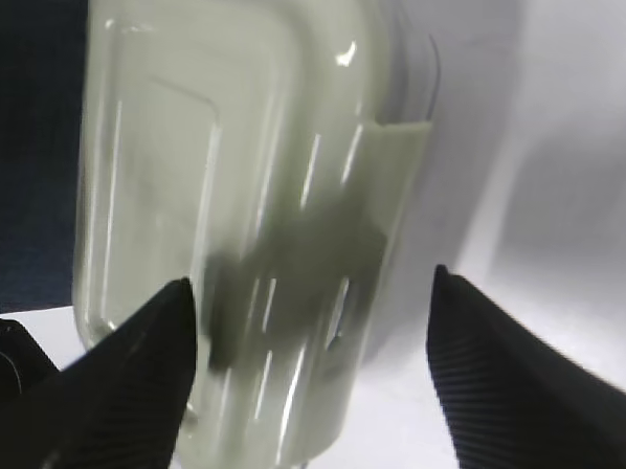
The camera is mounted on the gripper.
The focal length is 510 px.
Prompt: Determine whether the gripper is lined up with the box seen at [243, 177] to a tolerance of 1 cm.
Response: no

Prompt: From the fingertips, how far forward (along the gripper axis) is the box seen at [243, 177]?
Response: approx. 8 mm

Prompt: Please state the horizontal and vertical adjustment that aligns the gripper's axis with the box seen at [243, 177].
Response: left: 15 mm, up: 30 mm

